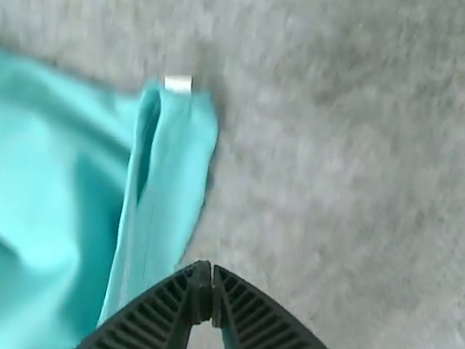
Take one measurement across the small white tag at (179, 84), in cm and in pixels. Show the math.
True size ≈ 1.4 cm
Edge pixels: (164, 84), (191, 84)
Apparent size = 191 − 164 = 27 px
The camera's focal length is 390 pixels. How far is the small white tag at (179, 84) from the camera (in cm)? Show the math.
Depth = focal length × true size ÷ apparent size = 390 × 1.4 ÷ 27 = 20.2 cm
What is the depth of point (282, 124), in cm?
21.1
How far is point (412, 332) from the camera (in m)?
0.249
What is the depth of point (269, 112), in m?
0.209
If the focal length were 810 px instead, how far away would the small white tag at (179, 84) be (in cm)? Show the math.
Depth = focal length × true size ÷ apparent size = 810 × 1.4 ÷ 27 = 42.0 cm
